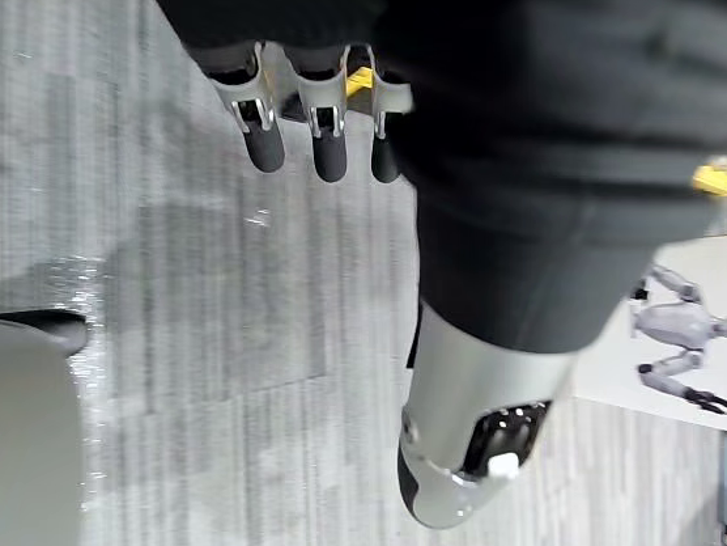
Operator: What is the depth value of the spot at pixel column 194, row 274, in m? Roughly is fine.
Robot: 0.59 meters
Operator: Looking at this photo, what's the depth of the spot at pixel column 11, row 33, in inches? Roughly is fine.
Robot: 19 inches
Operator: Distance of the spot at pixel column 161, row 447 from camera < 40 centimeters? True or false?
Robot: False
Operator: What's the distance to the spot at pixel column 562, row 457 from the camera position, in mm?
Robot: 1151 millimeters
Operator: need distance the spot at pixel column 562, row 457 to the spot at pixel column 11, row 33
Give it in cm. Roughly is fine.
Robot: 148 centimeters
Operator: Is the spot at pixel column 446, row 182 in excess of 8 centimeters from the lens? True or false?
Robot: False
